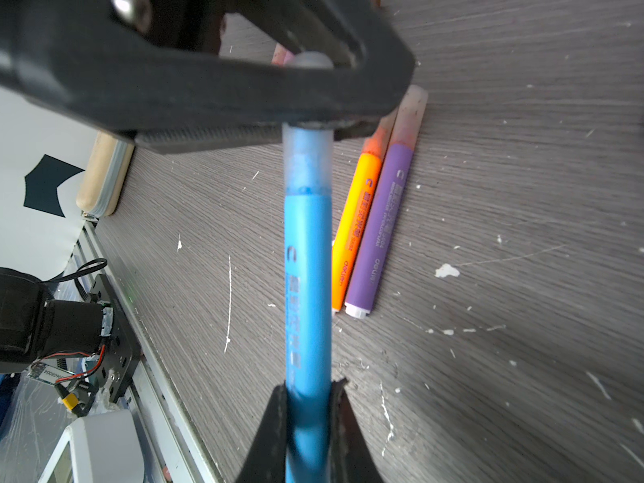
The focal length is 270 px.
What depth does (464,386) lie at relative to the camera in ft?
0.417

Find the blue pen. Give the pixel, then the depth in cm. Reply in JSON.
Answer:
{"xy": [306, 272], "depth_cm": 7.8}

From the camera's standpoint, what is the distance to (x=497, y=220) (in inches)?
5.38

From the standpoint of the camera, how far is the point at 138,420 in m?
0.263

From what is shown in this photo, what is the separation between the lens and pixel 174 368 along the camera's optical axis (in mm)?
253

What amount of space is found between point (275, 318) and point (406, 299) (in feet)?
0.319

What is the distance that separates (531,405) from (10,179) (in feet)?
2.409

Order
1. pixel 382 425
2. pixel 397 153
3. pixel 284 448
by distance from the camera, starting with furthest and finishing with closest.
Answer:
pixel 397 153 > pixel 382 425 > pixel 284 448

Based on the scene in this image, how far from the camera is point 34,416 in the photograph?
428 millimetres

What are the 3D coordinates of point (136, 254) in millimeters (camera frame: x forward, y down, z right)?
(364, 17, -258)

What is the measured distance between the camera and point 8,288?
256mm

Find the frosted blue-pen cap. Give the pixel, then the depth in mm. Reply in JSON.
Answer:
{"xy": [306, 161], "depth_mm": 76}

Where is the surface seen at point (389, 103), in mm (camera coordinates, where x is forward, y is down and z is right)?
(72, -34, 17)

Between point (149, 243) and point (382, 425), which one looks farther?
point (149, 243)

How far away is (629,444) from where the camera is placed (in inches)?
3.85

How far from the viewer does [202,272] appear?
0.265 metres

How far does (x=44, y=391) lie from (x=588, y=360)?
2.231 ft

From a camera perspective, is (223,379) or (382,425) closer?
(382,425)

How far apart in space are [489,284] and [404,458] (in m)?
0.089
